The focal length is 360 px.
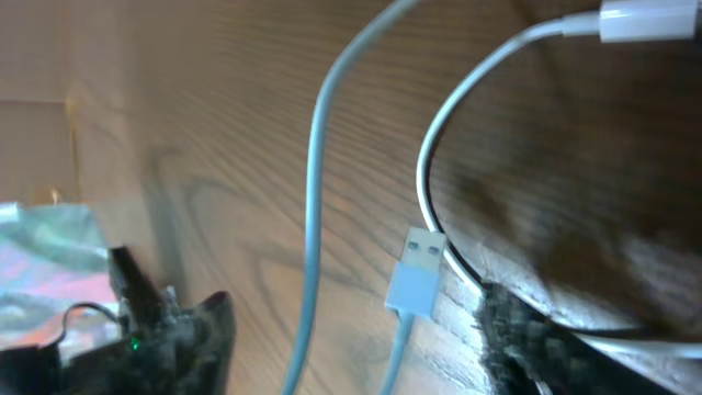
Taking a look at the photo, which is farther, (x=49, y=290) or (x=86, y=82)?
(x=49, y=290)

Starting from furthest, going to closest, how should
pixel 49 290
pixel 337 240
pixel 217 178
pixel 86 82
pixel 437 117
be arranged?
pixel 49 290 → pixel 86 82 → pixel 217 178 → pixel 337 240 → pixel 437 117

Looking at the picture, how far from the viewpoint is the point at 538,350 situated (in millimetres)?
65

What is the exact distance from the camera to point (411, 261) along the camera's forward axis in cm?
10.3

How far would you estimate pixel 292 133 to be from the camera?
0.602 ft

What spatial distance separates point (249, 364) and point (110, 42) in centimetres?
42.0

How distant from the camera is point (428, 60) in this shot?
122mm

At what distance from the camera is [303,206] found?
184 mm

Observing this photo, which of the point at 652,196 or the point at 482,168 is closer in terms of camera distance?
the point at 652,196

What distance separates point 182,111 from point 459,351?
26.8 cm

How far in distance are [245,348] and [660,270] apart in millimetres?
244

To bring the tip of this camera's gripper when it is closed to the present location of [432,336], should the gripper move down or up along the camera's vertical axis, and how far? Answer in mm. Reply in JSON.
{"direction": "down", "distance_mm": 18}

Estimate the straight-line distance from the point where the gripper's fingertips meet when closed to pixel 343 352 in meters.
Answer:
0.09

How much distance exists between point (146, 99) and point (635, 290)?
39.9cm

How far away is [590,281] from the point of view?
9.5cm

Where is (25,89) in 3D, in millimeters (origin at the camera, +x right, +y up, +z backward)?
(-633, 210, -694)

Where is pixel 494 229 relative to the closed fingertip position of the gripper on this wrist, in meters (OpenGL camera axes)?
(0.046, 0.024, -0.018)

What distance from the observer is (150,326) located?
37.0cm

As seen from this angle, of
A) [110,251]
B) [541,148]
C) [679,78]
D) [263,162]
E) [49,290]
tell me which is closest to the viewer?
[679,78]

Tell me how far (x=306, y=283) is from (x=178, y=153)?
0.19 m

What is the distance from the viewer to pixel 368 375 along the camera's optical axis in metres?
0.16

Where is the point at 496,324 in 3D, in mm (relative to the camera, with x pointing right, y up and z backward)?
(34, -30, -82)

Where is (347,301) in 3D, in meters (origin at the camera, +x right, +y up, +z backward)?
(0.000, -0.049, -0.167)

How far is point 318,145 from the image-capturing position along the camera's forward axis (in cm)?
16.9

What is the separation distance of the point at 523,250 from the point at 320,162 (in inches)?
3.82

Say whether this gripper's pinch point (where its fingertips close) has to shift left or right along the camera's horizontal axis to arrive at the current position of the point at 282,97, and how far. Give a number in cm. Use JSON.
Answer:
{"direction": "left", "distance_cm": 3.4}

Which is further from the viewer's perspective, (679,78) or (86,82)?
(86,82)
